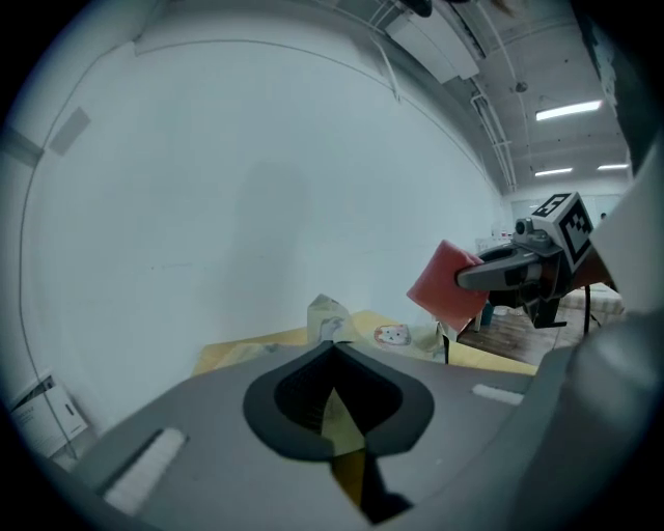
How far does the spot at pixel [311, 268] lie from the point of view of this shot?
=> 520 millimetres
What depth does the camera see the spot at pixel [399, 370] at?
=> 61 millimetres
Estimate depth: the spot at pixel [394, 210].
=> 701 millimetres
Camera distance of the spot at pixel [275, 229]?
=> 462 millimetres
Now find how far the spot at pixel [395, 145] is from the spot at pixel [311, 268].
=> 822 millimetres
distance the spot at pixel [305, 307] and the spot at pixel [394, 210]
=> 595 millimetres
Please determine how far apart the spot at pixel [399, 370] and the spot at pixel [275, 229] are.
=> 479 millimetres
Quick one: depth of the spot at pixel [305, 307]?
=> 515 millimetres
